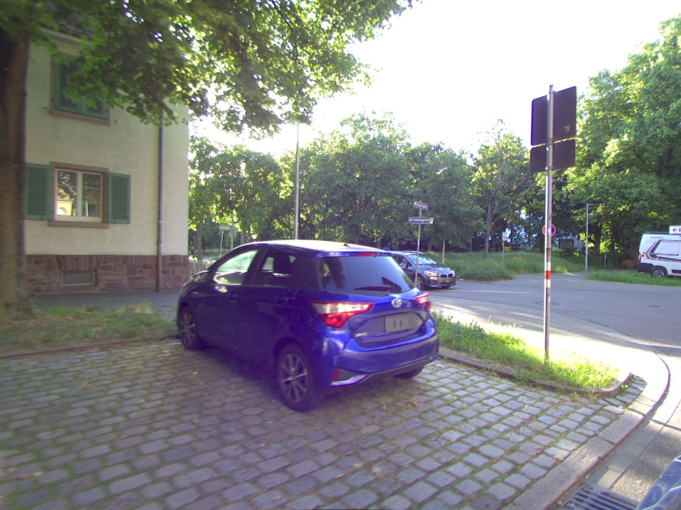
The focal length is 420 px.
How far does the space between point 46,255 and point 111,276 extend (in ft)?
5.19

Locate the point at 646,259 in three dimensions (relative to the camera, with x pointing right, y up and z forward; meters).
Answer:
(16.75, -0.21, 22.78)

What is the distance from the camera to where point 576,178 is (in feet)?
107

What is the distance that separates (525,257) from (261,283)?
32.0m

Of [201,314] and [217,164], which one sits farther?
[217,164]

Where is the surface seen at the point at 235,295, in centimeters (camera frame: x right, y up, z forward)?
(-114, -42, 465)

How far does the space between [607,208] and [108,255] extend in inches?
1300

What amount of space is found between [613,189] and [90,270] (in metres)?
30.1

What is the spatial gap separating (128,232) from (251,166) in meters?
13.4

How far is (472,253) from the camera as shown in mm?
40514

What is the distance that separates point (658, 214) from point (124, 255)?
3105cm

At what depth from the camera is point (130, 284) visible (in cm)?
1221

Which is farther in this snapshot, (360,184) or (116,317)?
(360,184)

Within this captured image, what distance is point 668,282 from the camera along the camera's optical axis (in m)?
19.8

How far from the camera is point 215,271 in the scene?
532 cm

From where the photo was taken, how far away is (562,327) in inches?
328

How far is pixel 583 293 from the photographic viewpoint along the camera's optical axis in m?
15.4

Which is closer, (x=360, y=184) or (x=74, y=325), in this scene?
(x=74, y=325)

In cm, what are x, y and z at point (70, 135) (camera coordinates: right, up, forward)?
(-711, 302, 1123)

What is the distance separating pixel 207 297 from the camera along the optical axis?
17.2ft

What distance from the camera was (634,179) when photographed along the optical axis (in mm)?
27391

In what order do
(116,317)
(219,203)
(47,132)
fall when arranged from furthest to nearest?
(219,203), (47,132), (116,317)

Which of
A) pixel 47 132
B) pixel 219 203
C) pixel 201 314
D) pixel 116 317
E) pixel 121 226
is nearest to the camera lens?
pixel 201 314
